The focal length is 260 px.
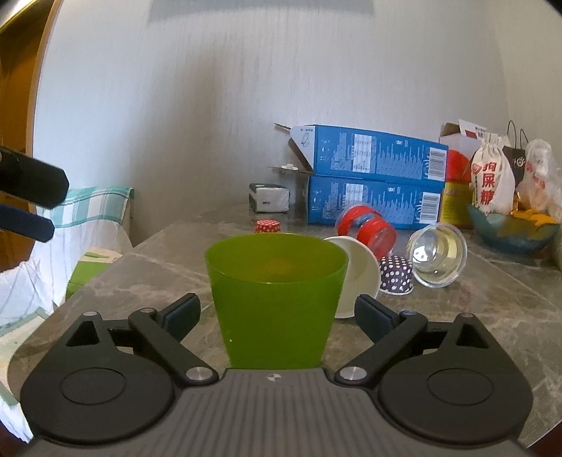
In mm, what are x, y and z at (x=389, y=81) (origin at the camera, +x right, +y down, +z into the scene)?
(361, -489, 684)

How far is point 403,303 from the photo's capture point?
0.236 m

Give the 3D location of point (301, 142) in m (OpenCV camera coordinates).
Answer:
(0.049, -0.183, 0.503)

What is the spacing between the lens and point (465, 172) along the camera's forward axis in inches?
20.18

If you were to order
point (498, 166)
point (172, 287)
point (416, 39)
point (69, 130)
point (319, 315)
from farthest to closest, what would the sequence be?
point (69, 130), point (416, 39), point (498, 166), point (172, 287), point (319, 315)

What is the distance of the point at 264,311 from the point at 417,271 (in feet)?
0.822

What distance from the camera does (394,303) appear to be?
0.779ft

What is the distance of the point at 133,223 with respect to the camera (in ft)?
2.708

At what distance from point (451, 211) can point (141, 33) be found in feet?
3.725

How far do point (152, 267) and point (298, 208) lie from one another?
47.2 cm

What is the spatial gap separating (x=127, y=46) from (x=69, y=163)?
50.3 centimetres

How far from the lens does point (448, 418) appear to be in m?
0.034

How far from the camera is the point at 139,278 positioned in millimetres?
274

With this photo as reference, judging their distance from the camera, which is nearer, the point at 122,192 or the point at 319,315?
the point at 319,315

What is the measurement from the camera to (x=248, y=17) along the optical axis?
63.5 centimetres

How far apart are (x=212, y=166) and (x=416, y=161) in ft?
1.884

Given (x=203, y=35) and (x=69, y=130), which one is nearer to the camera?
(x=203, y=35)

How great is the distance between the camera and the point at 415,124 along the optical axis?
2.360 feet

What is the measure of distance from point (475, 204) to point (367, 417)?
563 mm

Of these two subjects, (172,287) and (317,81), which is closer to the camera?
(172,287)

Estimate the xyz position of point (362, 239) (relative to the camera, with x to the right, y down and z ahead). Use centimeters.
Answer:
(11.3, 0.7, 33.5)

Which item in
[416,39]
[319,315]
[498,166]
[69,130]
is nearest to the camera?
[319,315]

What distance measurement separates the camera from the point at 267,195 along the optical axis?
2.111 feet
